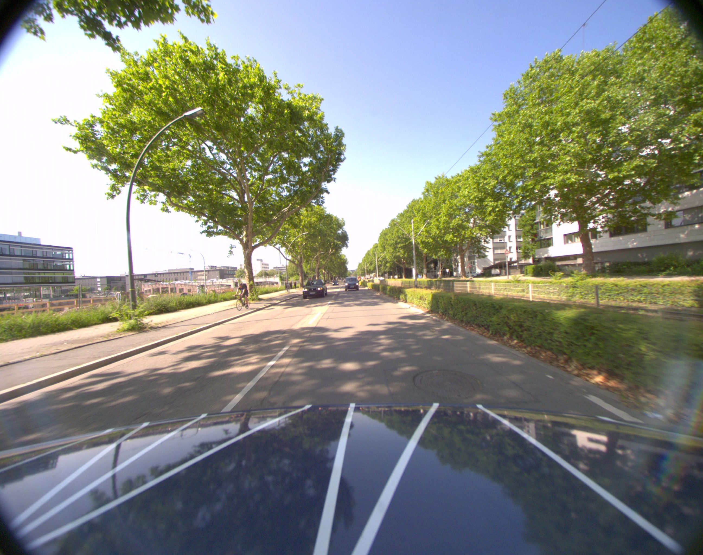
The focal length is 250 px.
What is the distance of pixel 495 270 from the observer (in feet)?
144

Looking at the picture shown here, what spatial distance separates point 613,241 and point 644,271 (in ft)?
42.8

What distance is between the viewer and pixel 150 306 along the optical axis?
14.4 metres

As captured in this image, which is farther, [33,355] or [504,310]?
[33,355]

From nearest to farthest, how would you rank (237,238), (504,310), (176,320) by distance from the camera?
(504,310) → (176,320) → (237,238)

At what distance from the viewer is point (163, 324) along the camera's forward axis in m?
11.4

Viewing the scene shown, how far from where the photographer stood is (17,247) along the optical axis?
68.9 m

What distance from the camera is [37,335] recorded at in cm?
909

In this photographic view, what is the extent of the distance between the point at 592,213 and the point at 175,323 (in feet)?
96.3

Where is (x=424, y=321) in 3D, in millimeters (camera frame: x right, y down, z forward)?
(2534, 1460, 8687)

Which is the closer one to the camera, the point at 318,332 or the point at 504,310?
the point at 504,310

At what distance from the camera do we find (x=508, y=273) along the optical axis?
4293cm

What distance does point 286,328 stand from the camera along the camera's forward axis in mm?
8973

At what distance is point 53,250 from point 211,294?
98078 mm

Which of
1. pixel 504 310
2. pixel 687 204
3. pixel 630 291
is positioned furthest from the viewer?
pixel 687 204

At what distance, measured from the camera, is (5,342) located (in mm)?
8182

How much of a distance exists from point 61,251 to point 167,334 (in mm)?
111520

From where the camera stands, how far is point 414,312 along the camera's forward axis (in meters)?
10.8

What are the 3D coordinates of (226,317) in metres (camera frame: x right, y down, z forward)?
(-6.55, 1.94, 12.83)

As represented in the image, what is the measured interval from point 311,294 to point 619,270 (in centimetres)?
2983

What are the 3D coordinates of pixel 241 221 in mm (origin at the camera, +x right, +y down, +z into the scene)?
(-8421, -4447, 18732)

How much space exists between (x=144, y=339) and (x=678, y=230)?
43.9 metres

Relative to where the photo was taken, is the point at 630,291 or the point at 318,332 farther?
the point at 630,291
